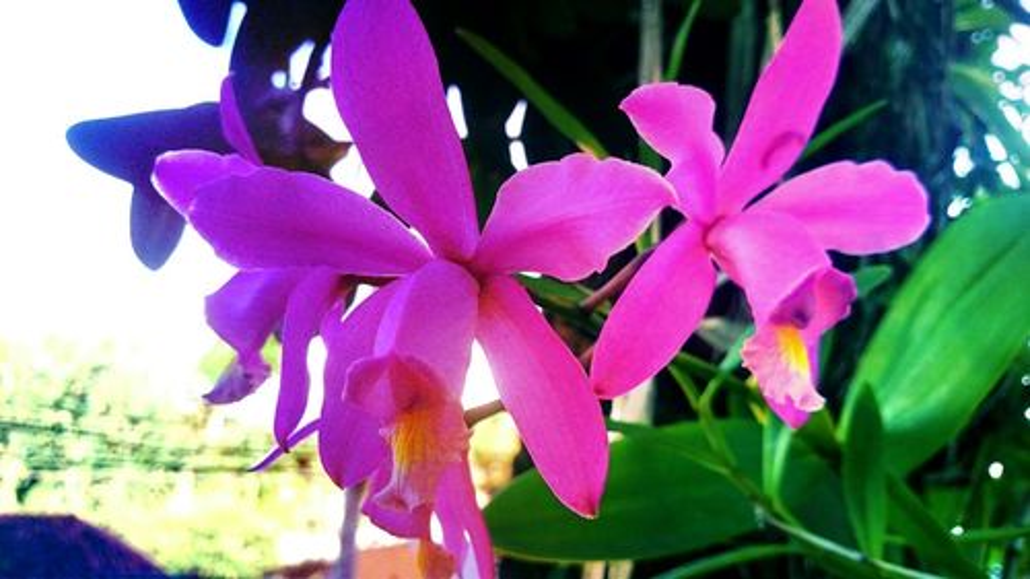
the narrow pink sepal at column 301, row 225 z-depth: 38.6 centimetres
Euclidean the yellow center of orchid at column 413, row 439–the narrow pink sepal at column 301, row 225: 5.6 centimetres
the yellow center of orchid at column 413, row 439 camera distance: 38.7 centimetres
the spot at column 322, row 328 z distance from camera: 41.9 centimetres
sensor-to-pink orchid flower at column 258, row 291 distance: 41.3 centimetres
